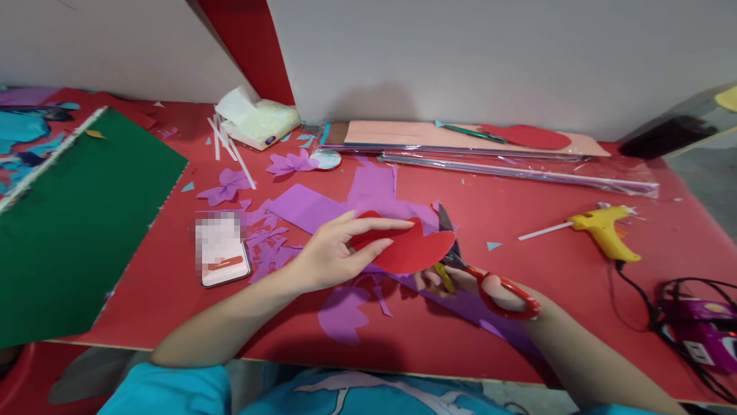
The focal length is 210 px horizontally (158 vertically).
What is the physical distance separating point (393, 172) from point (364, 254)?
30.0 cm

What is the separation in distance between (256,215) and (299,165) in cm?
16.0

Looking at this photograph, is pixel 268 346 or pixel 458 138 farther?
pixel 458 138

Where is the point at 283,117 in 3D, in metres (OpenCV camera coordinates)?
(-0.181, -0.255, 0.456)

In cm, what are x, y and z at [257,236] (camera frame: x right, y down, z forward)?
(-18.8, 6.6, 34.7)

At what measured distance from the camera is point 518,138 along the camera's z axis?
43.7cm

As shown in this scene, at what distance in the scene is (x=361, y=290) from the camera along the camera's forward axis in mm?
305

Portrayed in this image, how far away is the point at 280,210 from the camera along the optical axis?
14.78 inches

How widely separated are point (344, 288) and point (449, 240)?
0.204 metres

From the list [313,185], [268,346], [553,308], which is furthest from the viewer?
[313,185]

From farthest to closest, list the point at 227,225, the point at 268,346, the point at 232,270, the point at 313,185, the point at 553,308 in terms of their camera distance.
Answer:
1. the point at 313,185
2. the point at 227,225
3. the point at 232,270
4. the point at 268,346
5. the point at 553,308

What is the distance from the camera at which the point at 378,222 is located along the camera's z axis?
178 mm

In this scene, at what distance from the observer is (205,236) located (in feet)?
1.143

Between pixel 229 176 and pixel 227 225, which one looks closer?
pixel 227 225

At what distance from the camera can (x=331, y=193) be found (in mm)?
402

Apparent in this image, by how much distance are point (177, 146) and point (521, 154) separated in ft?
2.376

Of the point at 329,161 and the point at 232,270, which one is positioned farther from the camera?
the point at 329,161

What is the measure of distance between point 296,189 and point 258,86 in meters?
0.335

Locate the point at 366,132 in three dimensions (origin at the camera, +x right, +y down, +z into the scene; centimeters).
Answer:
(-0.6, -20.3, 44.8)

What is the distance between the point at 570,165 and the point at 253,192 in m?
0.610

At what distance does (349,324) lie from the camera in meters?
0.278

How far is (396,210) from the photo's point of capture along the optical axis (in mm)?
191

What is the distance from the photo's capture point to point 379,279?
0.313m
